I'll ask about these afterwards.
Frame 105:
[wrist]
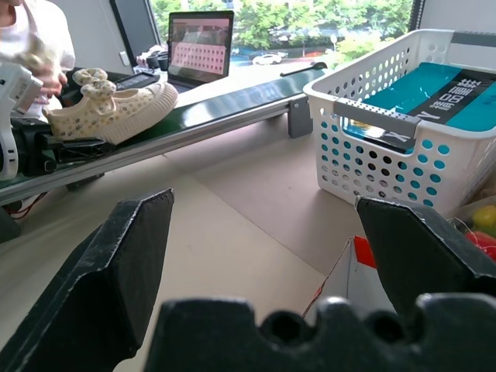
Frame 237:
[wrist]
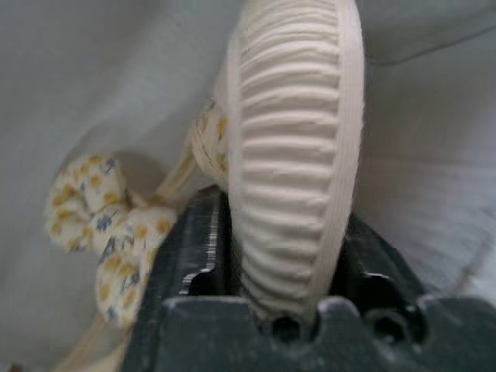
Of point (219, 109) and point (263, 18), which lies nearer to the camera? point (263, 18)
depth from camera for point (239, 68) 6.6 cm
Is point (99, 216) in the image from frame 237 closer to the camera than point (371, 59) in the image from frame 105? yes
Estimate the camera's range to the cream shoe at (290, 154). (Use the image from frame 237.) 5.9 cm
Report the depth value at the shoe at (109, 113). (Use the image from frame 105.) 34.6 cm
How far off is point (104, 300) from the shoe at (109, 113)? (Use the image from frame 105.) 32.8 cm
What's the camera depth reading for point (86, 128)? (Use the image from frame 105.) 33.9 cm
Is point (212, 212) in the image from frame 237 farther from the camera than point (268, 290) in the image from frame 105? no
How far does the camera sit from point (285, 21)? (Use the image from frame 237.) 6.2 cm
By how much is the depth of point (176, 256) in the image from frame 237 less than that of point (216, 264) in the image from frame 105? 26.1 cm
